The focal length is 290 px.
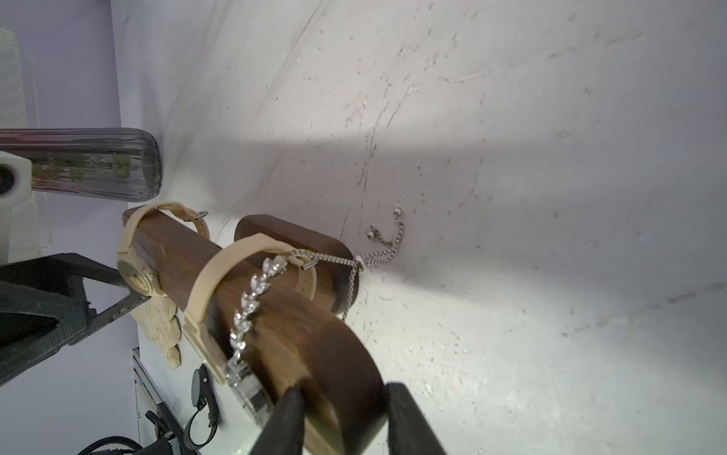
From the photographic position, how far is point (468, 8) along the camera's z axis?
0.136 metres

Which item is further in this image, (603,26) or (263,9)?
(263,9)

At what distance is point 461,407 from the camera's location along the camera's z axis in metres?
0.151

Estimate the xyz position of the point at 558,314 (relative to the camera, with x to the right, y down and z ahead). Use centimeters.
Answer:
(7.8, 3.2, 12.3)

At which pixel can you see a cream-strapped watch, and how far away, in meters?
[136, 268], 0.195 meters

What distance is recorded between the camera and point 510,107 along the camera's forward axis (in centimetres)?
12.9

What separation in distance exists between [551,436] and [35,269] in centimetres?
32.9

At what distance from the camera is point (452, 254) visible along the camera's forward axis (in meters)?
0.148

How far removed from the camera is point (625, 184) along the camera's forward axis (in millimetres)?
109

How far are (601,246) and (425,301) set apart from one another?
7.7 centimetres

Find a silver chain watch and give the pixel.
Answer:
(247, 312)

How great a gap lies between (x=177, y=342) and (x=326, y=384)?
0.438 metres

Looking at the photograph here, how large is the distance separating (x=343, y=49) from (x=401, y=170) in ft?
0.269

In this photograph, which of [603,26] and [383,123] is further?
[383,123]

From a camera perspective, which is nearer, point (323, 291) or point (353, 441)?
point (353, 441)

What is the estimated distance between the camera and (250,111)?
253 millimetres

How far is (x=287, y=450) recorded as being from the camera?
0.067m

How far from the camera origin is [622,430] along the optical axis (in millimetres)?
113

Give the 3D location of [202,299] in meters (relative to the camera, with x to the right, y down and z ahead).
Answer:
(-0.070, 0.029, 0.122)
